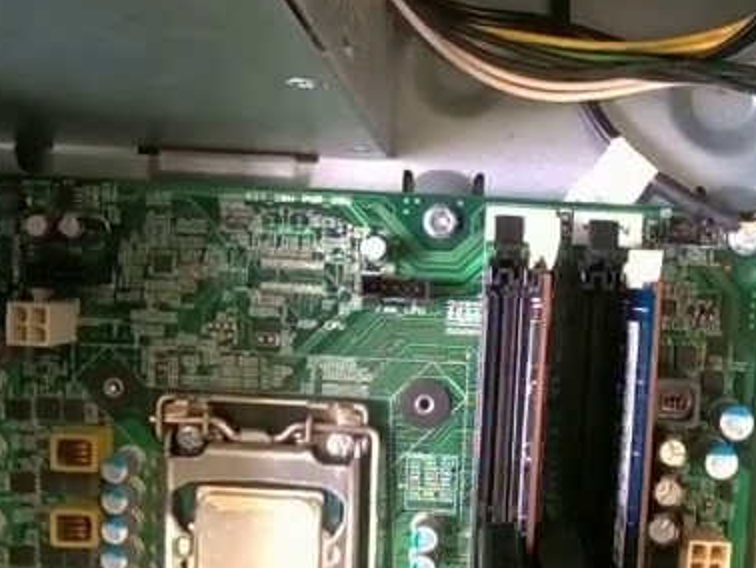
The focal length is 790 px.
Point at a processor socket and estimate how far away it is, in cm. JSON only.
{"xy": [269, 511], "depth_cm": 18.7}
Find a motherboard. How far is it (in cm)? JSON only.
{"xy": [149, 421], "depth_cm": 18.9}
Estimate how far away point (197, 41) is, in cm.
9.9
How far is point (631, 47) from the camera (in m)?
0.185
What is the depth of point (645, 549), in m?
0.182
